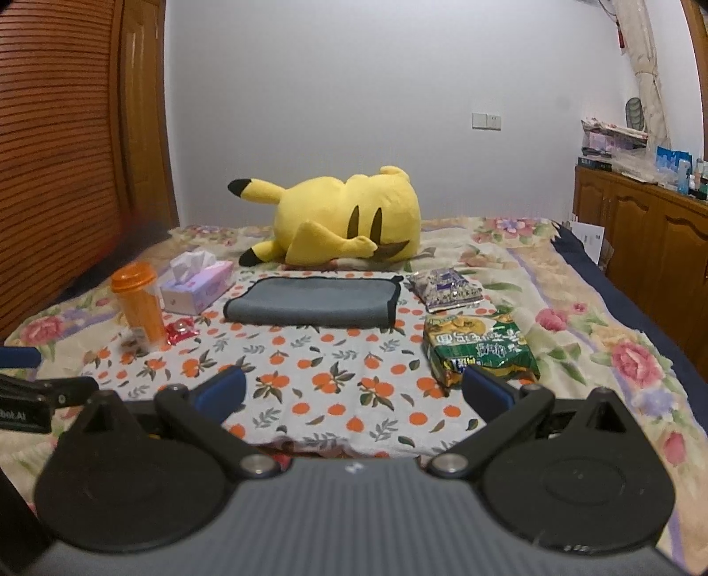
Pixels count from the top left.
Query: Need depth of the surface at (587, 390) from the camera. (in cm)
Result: 36.0 cm.
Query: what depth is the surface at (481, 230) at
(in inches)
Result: 40.7 in.
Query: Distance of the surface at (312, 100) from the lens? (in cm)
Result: 163.2 cm.
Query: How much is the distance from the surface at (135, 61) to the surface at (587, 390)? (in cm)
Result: 244.1 cm.
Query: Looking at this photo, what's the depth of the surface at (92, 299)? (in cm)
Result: 62.8 cm.
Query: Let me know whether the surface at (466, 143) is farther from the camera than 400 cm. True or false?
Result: False.
